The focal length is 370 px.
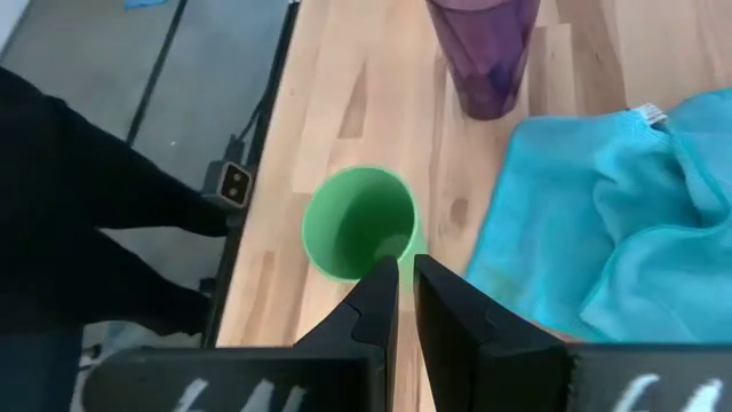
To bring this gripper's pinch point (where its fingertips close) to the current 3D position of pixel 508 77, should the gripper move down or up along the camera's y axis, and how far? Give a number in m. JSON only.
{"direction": "up", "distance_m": 0.132}

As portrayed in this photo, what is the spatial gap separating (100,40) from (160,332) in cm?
211.3

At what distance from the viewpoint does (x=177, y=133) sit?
1.736 m

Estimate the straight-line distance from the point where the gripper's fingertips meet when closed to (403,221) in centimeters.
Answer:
24.1

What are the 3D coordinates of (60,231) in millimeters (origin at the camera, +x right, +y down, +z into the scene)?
(-557, 45, 651)

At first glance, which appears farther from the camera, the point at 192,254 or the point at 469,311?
the point at 192,254

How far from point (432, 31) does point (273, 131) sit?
23.5 centimetres

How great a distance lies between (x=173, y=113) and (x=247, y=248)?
1.676 meters

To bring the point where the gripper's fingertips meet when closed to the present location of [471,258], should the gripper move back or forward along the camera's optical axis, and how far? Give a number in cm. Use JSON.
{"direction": "forward", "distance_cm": 23.6}

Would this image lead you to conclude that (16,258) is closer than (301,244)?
No

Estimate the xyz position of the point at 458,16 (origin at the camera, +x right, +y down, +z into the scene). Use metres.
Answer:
(0.061, -0.136, 0.264)

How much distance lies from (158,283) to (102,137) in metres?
0.399

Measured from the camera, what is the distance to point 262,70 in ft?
5.617

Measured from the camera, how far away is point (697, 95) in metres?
0.319

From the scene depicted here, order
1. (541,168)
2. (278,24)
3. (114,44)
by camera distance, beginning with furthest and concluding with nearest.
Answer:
1. (114,44)
2. (278,24)
3. (541,168)

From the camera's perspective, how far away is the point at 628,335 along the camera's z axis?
280mm

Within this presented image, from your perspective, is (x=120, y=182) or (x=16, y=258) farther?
(x=120, y=182)

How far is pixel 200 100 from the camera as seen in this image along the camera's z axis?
177.1cm

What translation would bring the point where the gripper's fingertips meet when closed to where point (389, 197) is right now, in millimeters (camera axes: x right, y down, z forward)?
(3, -26, 196)

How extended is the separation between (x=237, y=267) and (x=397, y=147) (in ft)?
0.747

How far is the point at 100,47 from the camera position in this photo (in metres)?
2.215

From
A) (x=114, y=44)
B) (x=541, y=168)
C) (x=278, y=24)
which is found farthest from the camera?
(x=114, y=44)

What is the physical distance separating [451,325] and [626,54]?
1.380 ft

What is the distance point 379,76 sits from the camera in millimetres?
456

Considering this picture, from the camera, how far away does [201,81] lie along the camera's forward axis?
1.817 metres

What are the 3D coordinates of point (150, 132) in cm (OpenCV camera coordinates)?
(-109.1, -36.3, 179.9)

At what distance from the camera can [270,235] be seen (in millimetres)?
424
